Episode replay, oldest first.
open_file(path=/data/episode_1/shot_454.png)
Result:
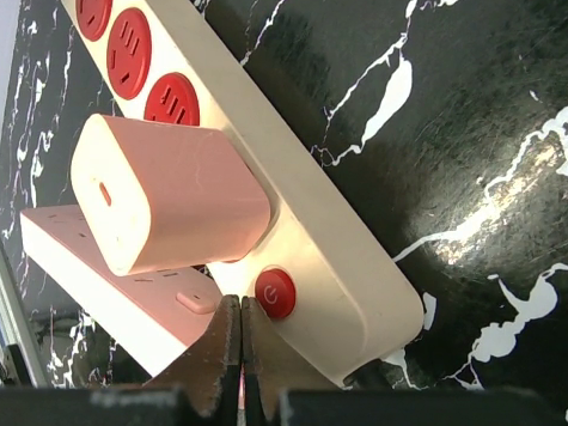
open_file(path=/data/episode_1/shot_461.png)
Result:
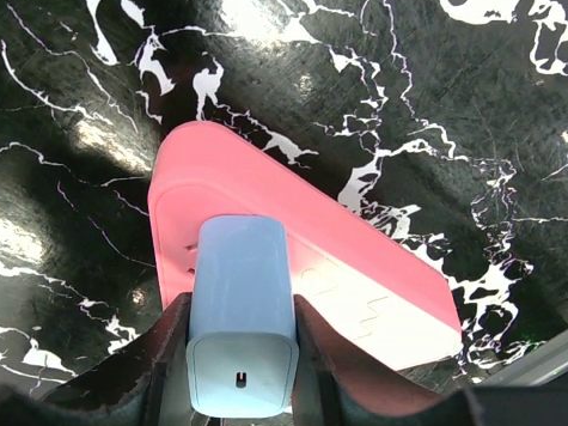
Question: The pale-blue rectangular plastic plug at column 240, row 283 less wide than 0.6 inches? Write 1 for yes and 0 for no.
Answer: 0

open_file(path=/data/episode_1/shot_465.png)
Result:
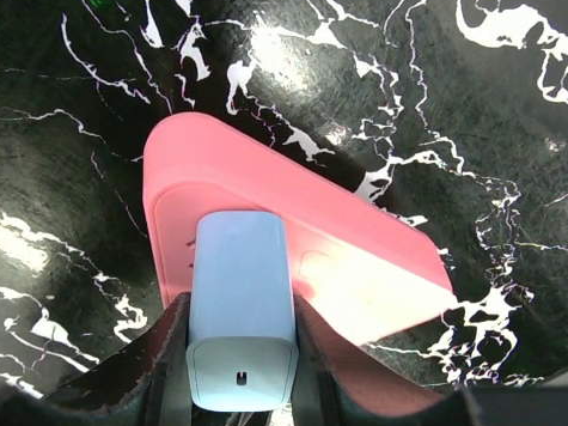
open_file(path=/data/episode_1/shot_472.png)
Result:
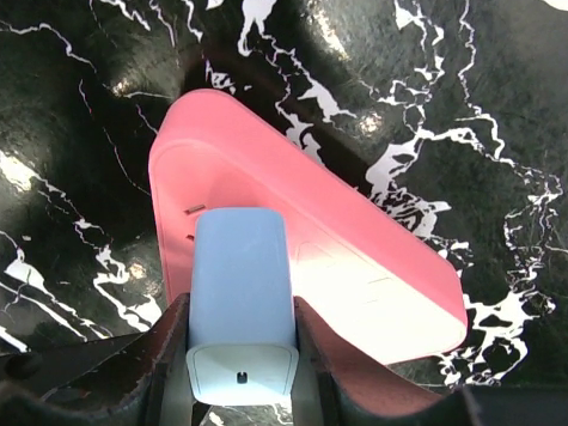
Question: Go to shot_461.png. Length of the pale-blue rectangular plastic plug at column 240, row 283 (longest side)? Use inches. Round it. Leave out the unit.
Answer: 2

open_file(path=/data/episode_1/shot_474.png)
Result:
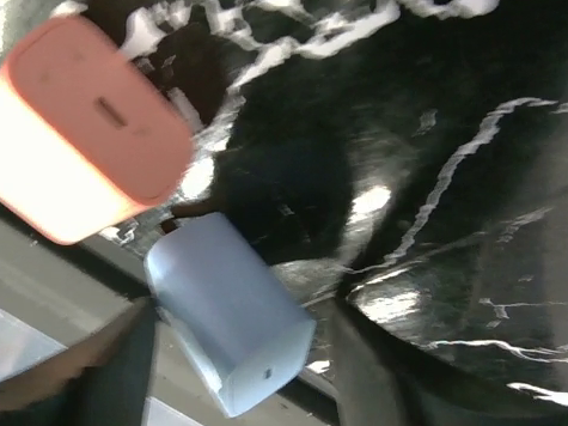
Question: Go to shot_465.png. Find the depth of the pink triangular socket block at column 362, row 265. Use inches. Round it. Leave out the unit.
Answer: 6

